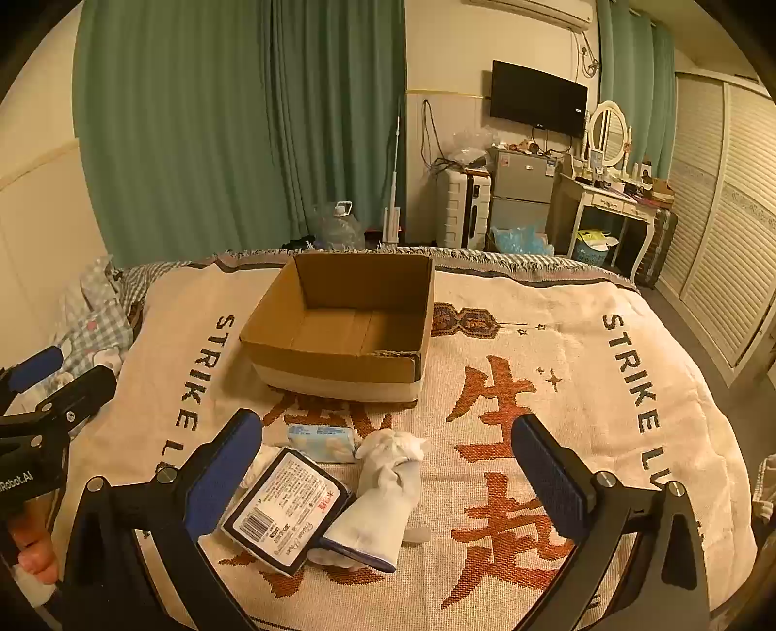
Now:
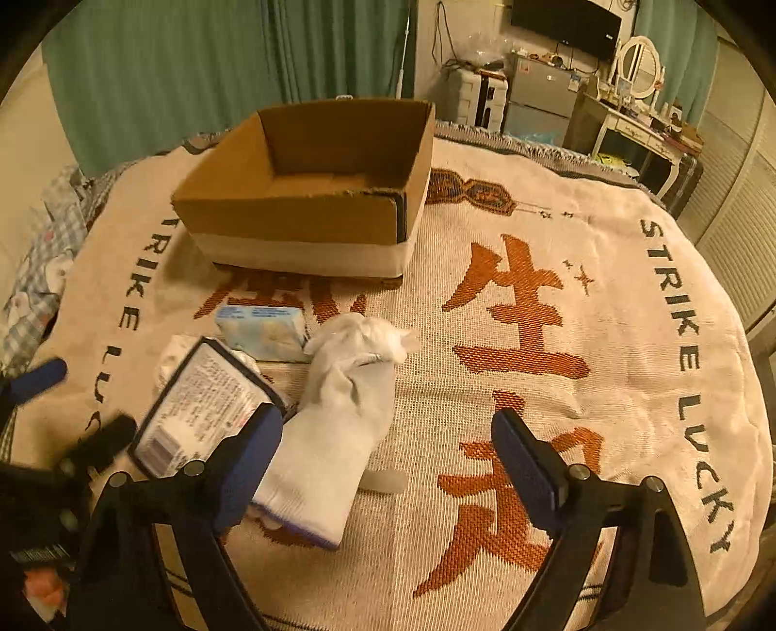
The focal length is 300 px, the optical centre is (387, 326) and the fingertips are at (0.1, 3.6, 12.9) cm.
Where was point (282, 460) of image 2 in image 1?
[360, 520]
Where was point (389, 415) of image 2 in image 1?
[419, 493]
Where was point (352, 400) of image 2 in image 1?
[398, 485]
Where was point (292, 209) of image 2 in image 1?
[343, 363]
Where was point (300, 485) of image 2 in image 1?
[373, 534]
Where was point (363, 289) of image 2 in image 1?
[389, 409]
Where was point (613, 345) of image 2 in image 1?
[578, 427]
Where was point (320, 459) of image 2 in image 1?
[383, 519]
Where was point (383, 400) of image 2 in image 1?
[415, 484]
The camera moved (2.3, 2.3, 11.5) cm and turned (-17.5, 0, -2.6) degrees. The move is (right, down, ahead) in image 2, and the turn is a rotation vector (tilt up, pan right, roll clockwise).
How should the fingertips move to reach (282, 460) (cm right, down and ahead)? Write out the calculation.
Same point in image 1: (360, 520)
Lens distortion: too large to triangulate
Estimated depth ≈ 12.9 cm
Right of the camera ≈ -5.1 cm
Down from the camera ≈ 6.5 cm
Offset = (right, down, depth) − fingertips = (-5.1, 6.5, 12.9) − (0.1, 3.6, 12.9) = (-5.2, 2.9, 0.0) cm
Between the fingers? no
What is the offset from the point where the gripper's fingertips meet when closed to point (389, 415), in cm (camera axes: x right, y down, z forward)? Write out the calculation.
Same point in image 1: (419, 493)
Lens distortion: too large to triangulate
Estimated depth ≈ 16.1 cm
Right of the camera = (x − centre x) × depth / focal length = (389 − 387) × 16.1 / 300 = 0.1 cm
Down from the camera = (y − centre y) × depth / focal length = (415 − 326) × 16.1 / 300 = 4.8 cm
Offset = (right, down, depth) − fingertips = (0.1, 4.8, 16.1) − (0.1, 3.6, 12.9) = (0.0, 1.2, 3.2) cm
Between the fingers? no
